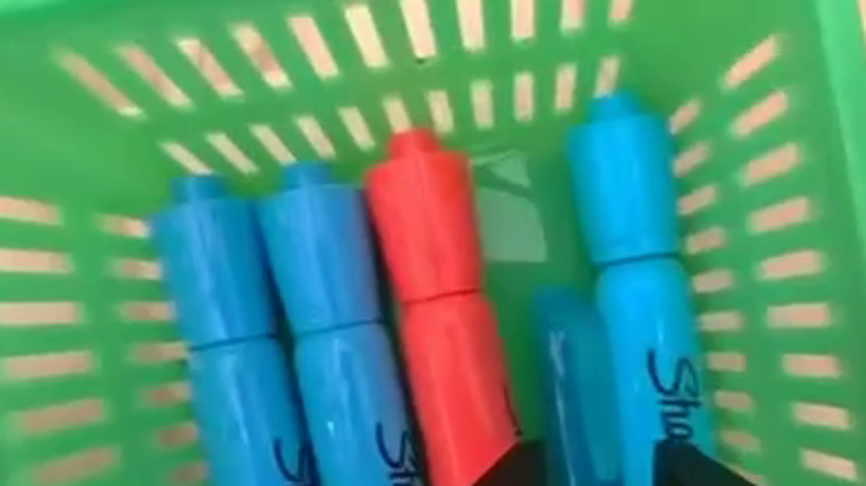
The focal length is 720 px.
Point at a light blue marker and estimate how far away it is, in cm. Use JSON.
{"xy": [618, 145], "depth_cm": 12.2}
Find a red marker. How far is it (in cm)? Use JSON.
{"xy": [416, 183], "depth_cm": 12.2}
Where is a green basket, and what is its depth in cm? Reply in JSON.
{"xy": [52, 83], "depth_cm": 9.2}
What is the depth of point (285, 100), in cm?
10.9
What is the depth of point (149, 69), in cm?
9.4
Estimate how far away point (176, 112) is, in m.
0.105
